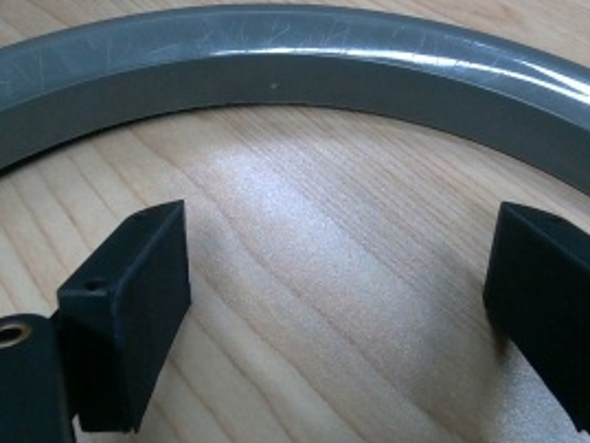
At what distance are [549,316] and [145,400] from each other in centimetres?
6.3

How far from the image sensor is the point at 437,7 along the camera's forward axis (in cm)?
15.2

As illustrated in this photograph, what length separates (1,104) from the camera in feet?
0.356

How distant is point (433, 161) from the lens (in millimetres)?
124

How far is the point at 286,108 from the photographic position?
0.132m

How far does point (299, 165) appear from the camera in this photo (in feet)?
0.404

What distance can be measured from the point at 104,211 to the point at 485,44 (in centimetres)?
10.1

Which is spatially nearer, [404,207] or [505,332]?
[505,332]

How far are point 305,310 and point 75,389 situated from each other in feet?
0.170

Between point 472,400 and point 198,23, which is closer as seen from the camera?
point 472,400

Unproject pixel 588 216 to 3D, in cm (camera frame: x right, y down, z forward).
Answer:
(7.2, -0.1, 11.6)

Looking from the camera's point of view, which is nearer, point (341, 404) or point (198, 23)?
point (341, 404)

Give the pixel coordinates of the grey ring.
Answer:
[321,51]

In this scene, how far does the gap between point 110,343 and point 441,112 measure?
0.319ft

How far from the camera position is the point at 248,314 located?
105 mm

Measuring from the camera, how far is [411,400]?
96 millimetres

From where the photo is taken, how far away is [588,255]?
0.231ft

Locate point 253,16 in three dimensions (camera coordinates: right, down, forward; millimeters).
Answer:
(-10, -52, 119)
